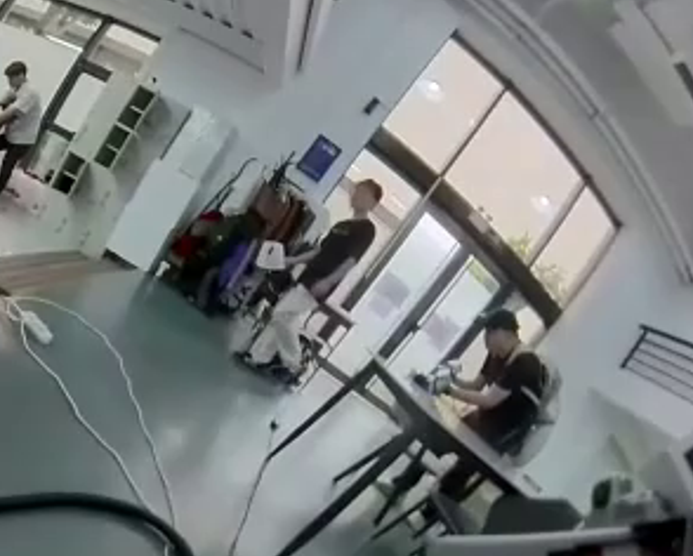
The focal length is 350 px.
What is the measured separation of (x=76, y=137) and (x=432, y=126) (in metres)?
4.119

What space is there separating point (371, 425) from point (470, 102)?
14.146ft

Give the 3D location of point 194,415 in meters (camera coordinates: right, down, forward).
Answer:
(-0.718, 0.642, 1.502)

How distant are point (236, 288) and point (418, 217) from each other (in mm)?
2481

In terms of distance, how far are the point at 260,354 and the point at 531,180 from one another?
4.477 metres

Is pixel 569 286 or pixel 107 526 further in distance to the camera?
pixel 569 286

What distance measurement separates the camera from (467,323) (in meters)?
5.075

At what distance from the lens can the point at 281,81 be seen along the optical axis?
392.9 centimetres

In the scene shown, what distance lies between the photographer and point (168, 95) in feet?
12.045

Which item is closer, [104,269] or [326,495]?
[326,495]

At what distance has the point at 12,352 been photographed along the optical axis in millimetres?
958

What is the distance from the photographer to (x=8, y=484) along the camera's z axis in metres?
0.518

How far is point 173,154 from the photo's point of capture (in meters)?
3.492

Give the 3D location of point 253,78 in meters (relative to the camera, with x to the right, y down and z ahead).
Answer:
(-0.916, -2.288, 3.948)

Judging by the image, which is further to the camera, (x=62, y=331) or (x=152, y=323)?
(x=152, y=323)

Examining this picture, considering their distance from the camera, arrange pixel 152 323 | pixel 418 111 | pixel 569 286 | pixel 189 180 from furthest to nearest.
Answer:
pixel 569 286, pixel 418 111, pixel 189 180, pixel 152 323

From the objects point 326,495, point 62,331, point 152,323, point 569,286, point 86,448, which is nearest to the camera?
point 86,448

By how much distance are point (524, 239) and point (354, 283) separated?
8.333 ft

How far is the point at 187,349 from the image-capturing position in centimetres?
220.8

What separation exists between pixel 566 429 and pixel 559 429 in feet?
0.484

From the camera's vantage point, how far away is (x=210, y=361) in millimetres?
2305

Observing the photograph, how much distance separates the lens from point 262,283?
3890 millimetres

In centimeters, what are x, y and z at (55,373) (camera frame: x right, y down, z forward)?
(-110.9, 30.4, 104.1)
